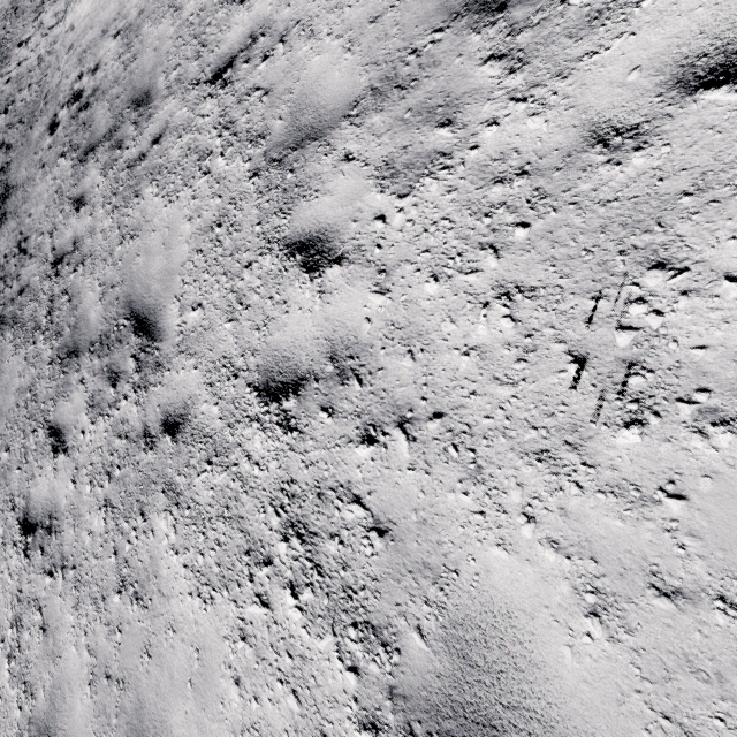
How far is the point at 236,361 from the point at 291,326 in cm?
64

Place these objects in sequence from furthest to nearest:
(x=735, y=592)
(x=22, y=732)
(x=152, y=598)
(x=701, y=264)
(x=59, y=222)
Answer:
(x=59, y=222) > (x=22, y=732) > (x=152, y=598) > (x=701, y=264) > (x=735, y=592)

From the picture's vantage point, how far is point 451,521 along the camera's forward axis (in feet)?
6.13

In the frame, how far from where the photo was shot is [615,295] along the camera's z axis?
5.48 feet

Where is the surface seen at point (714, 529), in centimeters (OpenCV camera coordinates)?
(127, 59, 136)

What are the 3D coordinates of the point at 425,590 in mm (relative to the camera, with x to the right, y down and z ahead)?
(290, 1127, 1874)

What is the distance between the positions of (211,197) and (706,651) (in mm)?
4700

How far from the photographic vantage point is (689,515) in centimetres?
140

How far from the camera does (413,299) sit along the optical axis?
7.34ft

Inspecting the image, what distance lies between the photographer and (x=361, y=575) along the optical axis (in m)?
2.08

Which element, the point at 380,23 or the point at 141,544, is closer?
the point at 380,23

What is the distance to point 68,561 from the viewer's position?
3783mm

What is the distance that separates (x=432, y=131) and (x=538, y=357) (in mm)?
1660

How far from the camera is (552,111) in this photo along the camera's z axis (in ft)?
6.48

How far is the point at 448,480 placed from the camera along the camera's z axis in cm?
192

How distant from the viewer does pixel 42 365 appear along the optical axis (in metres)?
5.27

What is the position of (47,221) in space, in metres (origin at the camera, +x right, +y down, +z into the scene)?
(-5.93, -2.71, 6.81)

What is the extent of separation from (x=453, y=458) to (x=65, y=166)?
9.18m

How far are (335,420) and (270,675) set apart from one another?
1.61m

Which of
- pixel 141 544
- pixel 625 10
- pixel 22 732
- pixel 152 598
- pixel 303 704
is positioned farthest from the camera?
pixel 22 732

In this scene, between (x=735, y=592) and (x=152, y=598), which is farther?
(x=152, y=598)

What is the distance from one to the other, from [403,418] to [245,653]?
6.20 feet

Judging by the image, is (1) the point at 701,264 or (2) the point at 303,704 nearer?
(1) the point at 701,264
